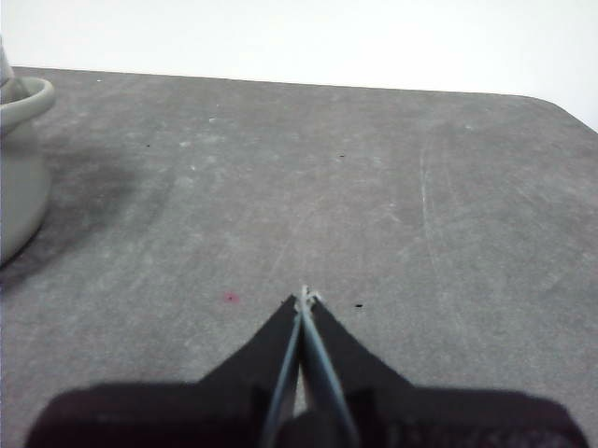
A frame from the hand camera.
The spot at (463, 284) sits 0.32 m from the camera.
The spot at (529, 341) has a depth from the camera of 0.28 m.
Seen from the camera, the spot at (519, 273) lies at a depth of 0.33 m.
